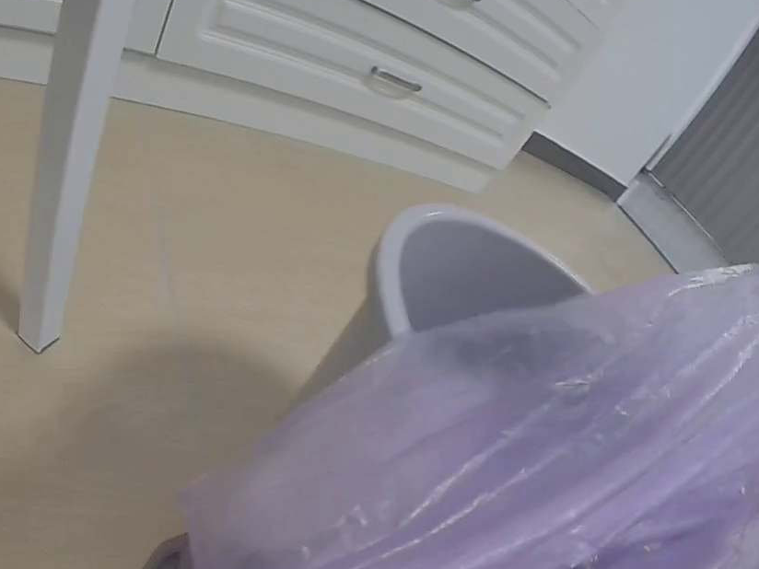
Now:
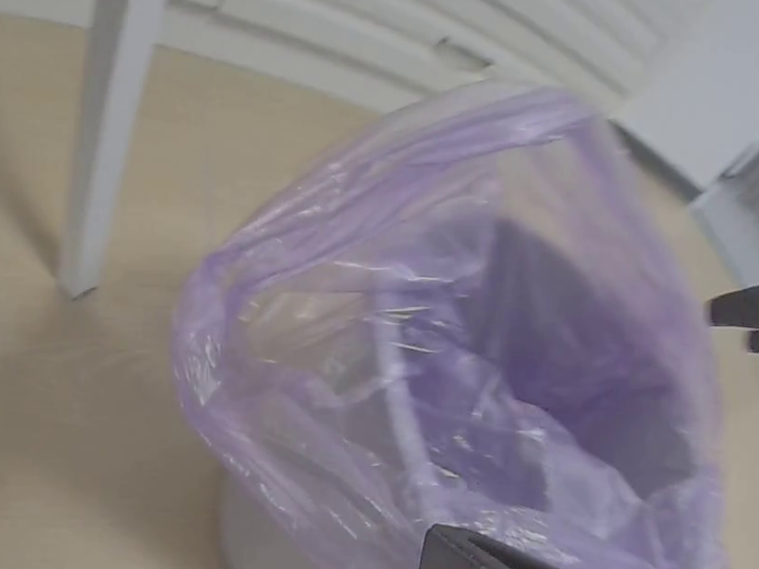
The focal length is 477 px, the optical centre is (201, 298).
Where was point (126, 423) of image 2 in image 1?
[105, 479]
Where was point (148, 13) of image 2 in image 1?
[109, 50]
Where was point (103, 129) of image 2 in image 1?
[62, 169]
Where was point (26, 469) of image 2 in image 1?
[4, 538]
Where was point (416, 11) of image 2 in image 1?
[346, 45]
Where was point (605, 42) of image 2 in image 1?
[527, 58]
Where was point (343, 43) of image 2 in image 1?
[278, 81]
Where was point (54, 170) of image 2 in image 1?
[4, 223]
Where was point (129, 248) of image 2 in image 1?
[88, 297]
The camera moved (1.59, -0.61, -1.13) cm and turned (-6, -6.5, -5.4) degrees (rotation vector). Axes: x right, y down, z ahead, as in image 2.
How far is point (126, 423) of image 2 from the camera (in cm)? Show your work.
Match in image 1: (105, 479)
Lens distortion: too large to triangulate
Depth by eye ≈ 35.1 cm
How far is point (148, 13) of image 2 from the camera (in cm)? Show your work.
Match in image 1: (109, 50)
Lens distortion: too large to triangulate
Depth by eye ≈ 21.0 cm
